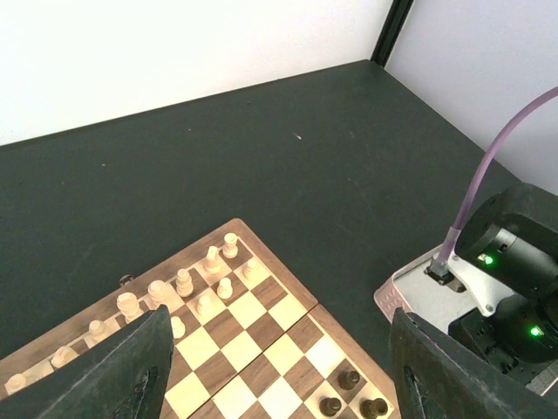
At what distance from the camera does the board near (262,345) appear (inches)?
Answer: 13.3 inches.
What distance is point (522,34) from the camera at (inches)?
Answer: 22.2 inches.
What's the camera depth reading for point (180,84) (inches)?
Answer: 22.6 inches.
